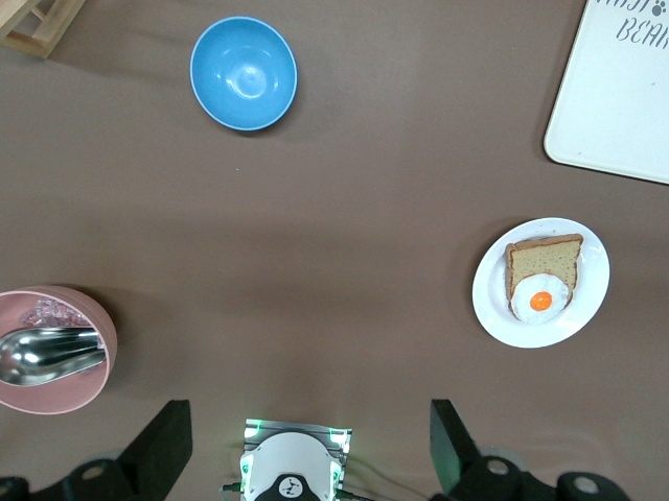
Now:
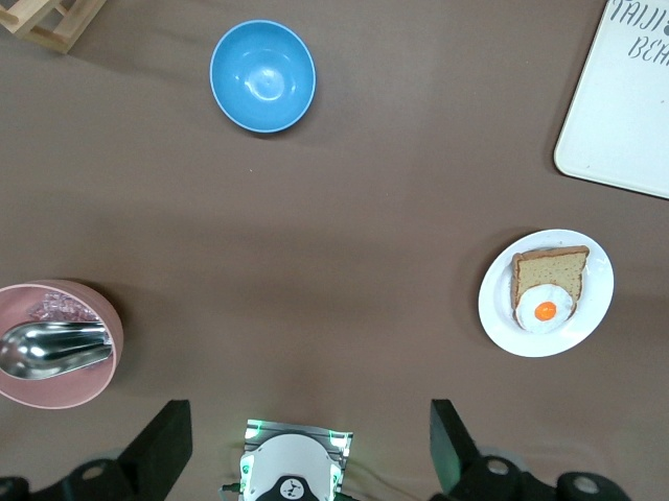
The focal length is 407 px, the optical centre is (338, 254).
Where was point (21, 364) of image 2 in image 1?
[15, 371]
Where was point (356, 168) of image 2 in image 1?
[344, 163]
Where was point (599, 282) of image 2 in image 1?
[594, 270]
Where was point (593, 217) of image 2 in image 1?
[586, 204]
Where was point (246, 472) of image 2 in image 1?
[246, 471]
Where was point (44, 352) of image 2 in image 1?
[38, 358]
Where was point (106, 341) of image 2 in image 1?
[99, 345]
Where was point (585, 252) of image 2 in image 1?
[579, 240]
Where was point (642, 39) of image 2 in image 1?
[630, 20]
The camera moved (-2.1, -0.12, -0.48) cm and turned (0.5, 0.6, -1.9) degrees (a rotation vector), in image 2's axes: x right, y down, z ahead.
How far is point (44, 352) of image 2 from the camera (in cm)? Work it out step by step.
Same point in image 1: (38, 358)
Lens distortion: small
Without the rotation = (38, 358) rotated by (-0.5, -0.6, 1.9) degrees = (27, 352)
Shift in x = 27 - 44 = -17 px
Pixels from centre = 27 - 338 = -311 px
Depth = (focal length * move right - pixels from centre * move ahead) / shift = (407 * (-2.1) - (-311) * (-0.48)) / (-17) = (-854.7 - 149.28) / (-17) = -1003.98 / (-17) = 59.1 cm
